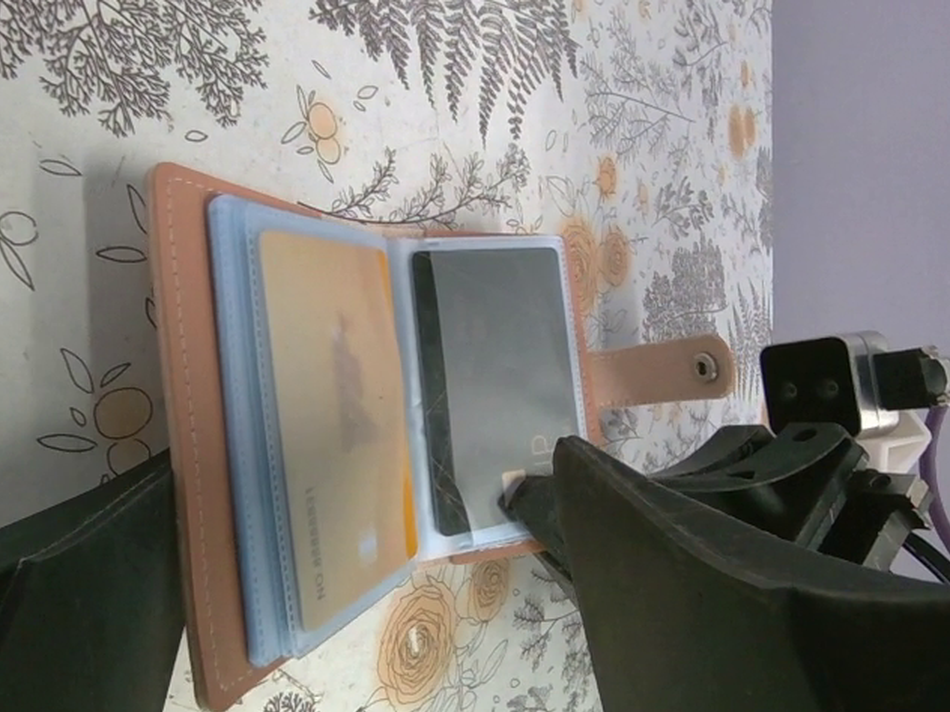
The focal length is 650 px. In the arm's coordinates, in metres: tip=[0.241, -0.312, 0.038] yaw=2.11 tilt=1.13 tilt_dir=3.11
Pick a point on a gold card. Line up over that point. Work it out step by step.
Gold card: pixel (329, 299)
Spot straight below the gripper: (353, 444)
Error right in the image ≈ -0.006 m
Error up in the image ≈ 0.035 m
Image right, in the arm's axes = (cos(yaw), sin(yaw)) = (cos(2.11), sin(2.11)) = (-0.513, 0.858)
Image up, in the arm's axes = (-sin(yaw), cos(yaw)) = (-0.858, -0.513)
Move = error right × image right + error up × image up = -0.006 × (-0.513, 0.858) + 0.035 × (-0.858, -0.513) = (-0.027, -0.023) m
New position = tip + move = (0.241, -0.312) + (-0.027, -0.023) = (0.214, -0.335) m
Distance to move = √((-0.027)² + (-0.023)²) = 0.035 m
Lined up already (within 0.02 m)? 0.035 ≥ 0.02, so no
